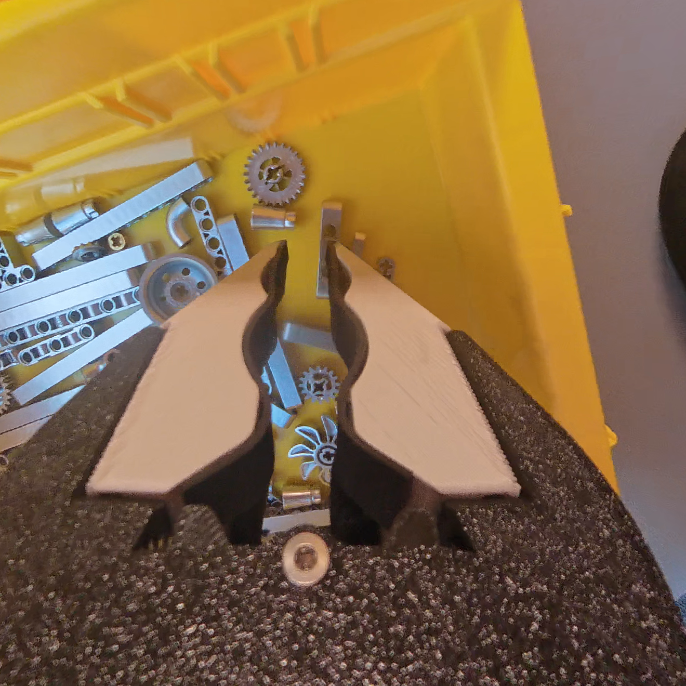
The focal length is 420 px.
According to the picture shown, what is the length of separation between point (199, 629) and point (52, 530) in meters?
0.03

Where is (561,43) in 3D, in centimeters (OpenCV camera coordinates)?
(8.0, -11.1, 14.8)

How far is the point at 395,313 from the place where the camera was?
4.04 inches

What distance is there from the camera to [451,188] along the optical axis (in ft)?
0.52

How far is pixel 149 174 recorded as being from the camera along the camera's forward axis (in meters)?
0.15

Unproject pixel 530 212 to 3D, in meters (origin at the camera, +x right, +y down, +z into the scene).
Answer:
(0.054, -0.038, 0.121)

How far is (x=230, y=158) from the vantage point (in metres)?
0.16

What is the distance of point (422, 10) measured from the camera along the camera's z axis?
0.309 ft

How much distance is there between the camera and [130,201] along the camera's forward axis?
157 mm

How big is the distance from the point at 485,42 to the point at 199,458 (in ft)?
0.40

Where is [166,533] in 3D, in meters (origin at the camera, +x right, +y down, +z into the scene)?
(-0.026, 0.028, 0.064)

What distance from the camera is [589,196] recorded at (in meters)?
0.17

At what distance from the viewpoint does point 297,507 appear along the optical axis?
20.4cm

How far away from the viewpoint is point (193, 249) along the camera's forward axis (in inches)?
6.69
